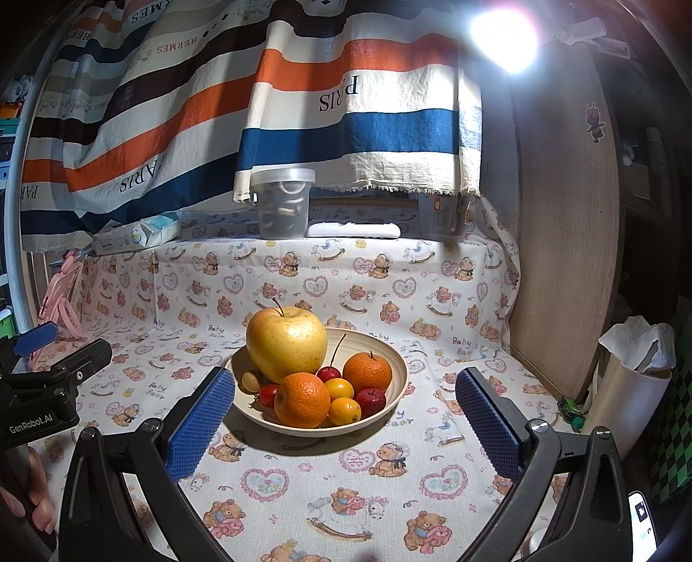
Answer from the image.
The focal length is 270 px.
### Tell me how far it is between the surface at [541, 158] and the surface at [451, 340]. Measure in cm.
About 31cm.

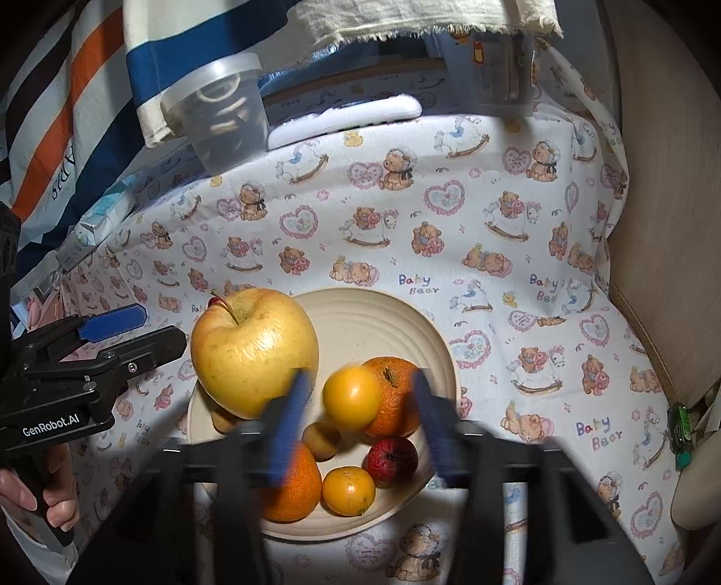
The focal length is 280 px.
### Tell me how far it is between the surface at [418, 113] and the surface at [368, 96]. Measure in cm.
About 14cm.

